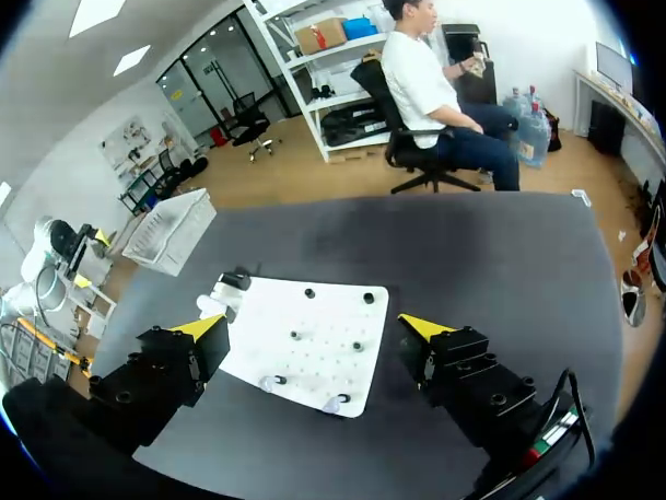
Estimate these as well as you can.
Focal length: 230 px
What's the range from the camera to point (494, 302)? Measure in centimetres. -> 21.8
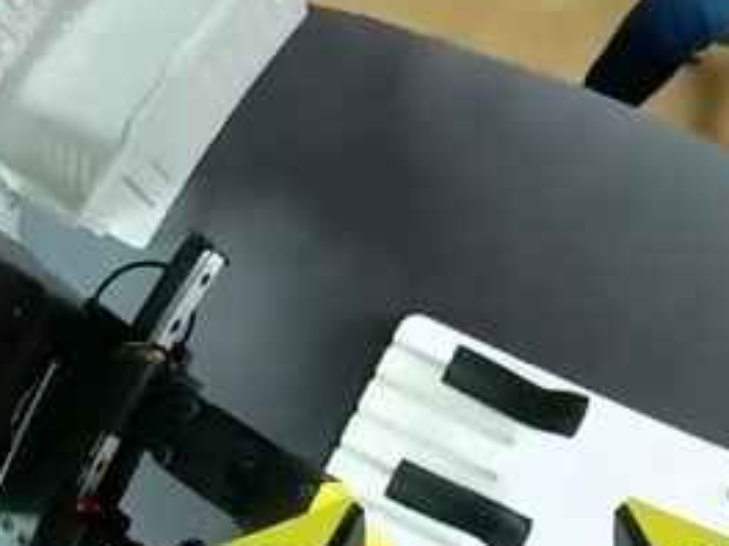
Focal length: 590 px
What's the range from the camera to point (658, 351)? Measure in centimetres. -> 27.6
